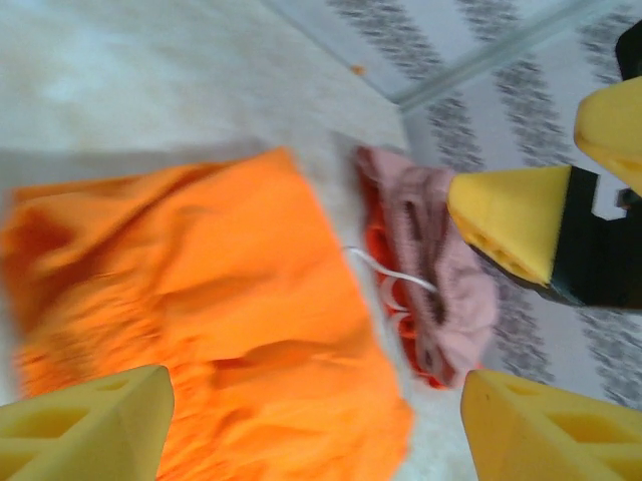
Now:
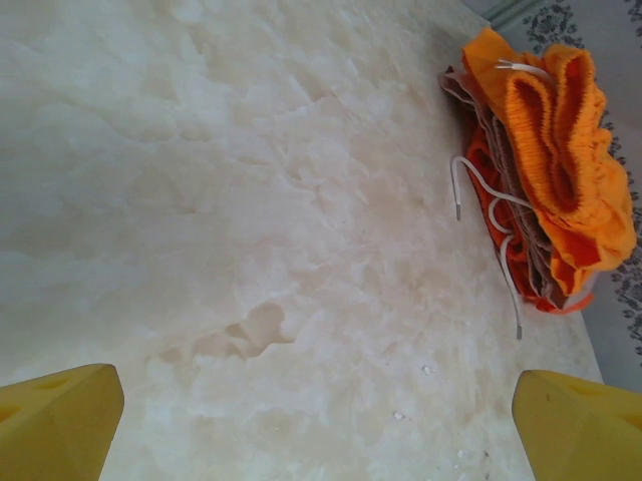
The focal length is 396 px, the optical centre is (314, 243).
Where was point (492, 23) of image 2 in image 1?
[399, 106]
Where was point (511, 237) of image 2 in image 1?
[404, 315]
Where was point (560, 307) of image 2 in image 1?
[447, 383]
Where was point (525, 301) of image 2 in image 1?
[417, 376]
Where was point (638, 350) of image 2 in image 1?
hidden
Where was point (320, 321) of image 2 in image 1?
hidden
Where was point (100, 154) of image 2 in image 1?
out of view
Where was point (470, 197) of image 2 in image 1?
[367, 275]
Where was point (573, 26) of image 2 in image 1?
[468, 118]
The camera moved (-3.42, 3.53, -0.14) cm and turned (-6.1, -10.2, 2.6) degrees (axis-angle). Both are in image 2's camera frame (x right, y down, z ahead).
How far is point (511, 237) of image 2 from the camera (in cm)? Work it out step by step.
In image 1: (404, 315)
Lens distortion: small
With the camera's turn undone = (404, 315) rotated by (6.1, 10.2, -2.6) degrees = (483, 269)
Disparity in y = 269 − 237 = 32 px
Pixels from centre = 269 − 243 = 26 px
Depth = (focal length × move down − pixels from centre × move ahead) / disparity = (396 × 3.53 − 26 × (-0.14)) / 32 = (1397.88 − (-3.64)) / 32 = 1401.52 / 32 = 43.8 cm
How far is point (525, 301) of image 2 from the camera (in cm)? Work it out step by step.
In image 1: (417, 376)
Lens distortion: small
With the camera's turn undone = (417, 376) rotated by (6.1, 10.2, -2.6) degrees = (498, 331)
Disparity in y = 331 − 301 = 30 px
Pixels from centre = 331 − 243 = 88 px
Depth = (focal length × move down − pixels from centre × move ahead) / disparity = (396 × 3.53 − 88 × (-0.14)) / 30 = (1397.88 − (-12.32)) / 30 = 1410.2 / 30 = 47.0 cm
